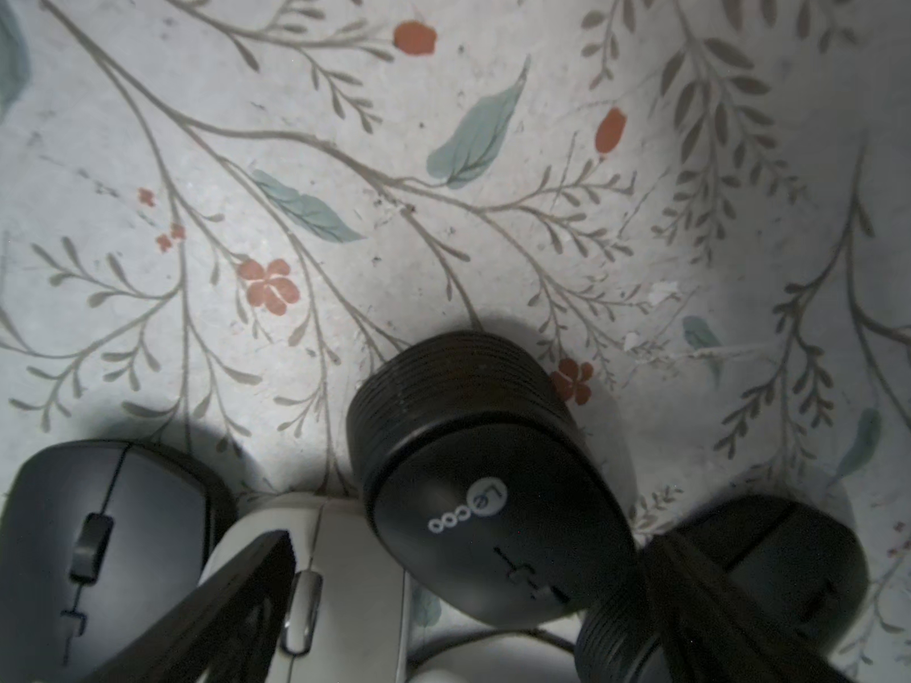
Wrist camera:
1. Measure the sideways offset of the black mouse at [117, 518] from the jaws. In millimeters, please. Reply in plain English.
Laterally, the black mouse at [117, 518] lies away from the gripper tips by 97 mm left.
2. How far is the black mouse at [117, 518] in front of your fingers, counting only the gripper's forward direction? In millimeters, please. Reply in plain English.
Along the tool axis, the black mouse at [117, 518] sits beyond the tool tip by 8 mm.
